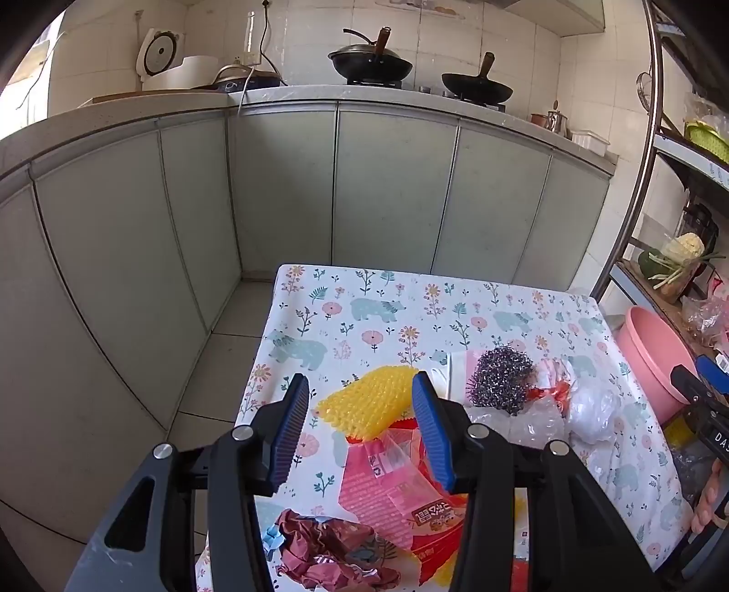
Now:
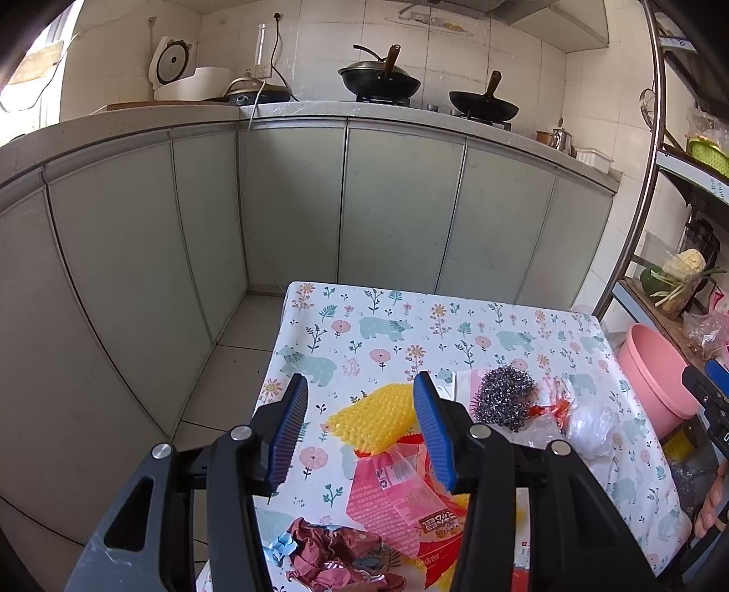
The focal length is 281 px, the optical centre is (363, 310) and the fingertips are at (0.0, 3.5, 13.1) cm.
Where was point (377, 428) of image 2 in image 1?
[368, 413]
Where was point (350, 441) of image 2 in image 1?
[341, 427]
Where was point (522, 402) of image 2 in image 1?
[520, 384]
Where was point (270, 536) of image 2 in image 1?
[262, 529]
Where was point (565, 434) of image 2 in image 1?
[566, 417]
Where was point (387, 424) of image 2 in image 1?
[378, 408]
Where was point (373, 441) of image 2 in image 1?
[364, 427]
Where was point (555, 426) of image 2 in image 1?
[555, 410]
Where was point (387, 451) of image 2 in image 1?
[379, 436]
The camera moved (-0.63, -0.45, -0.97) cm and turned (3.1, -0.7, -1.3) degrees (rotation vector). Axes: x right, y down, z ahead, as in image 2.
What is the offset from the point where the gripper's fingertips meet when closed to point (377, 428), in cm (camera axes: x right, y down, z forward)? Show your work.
Match in image 1: (368, 413)
Lens distortion: small
Without the rotation = (368, 413) rotated by (-3.1, 0.7, 1.3) degrees = (369, 431)
Disparity in x = 369 − 377 = -8 px, too small to triangulate
Estimated depth ≈ 19.4 cm
Right of the camera ≈ 1.0 cm
Down from the camera ≈ 8.7 cm
From the fingertips = (right, down, depth) − fingertips = (1.0, 8.7, 19.4) − (0.0, 3.5, 13.1) = (1.0, 5.2, 6.3) cm
Is that point where the fingertips would close? no
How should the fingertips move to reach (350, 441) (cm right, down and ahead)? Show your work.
Match in image 1: (341, 427)
Lens distortion: small
Without the rotation = (341, 427) rotated by (-3.1, 0.7, 1.3) degrees = (341, 445)
Disparity in x = 341 − 350 = -9 px, too small to triangulate
Estimated depth ≈ 18.8 cm
Right of the camera ≈ -1.0 cm
Down from the camera ≈ 9.5 cm
From the fingertips = (right, down, depth) − fingertips = (-1.0, 9.5, 18.8) − (0.0, 3.5, 13.1) = (-1.0, 6.0, 5.7) cm
Is that point where the fingertips would close? no
